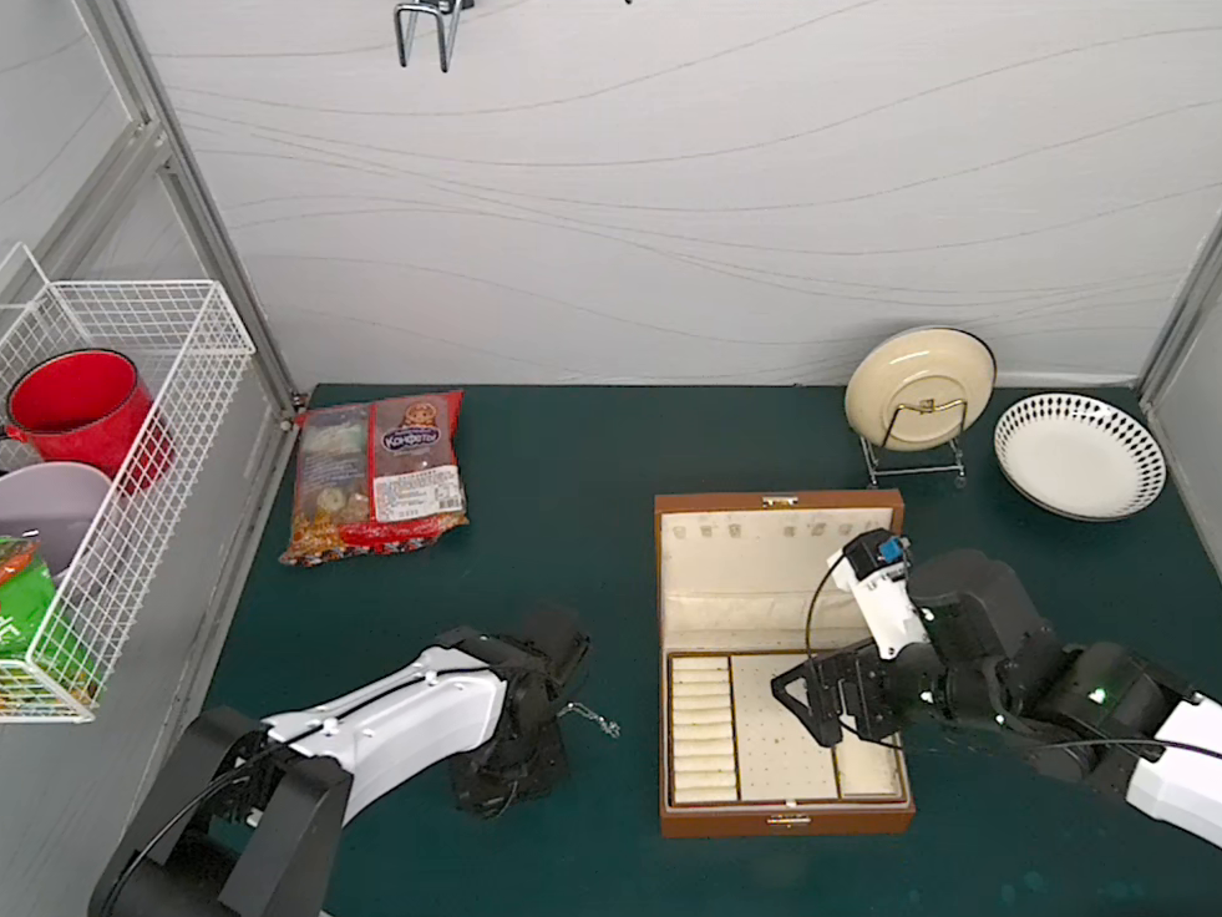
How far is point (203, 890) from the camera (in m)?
0.446
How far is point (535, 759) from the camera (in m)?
0.778
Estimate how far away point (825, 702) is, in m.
0.663
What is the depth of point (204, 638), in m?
1.054
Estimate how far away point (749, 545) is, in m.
0.873
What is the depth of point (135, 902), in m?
0.444
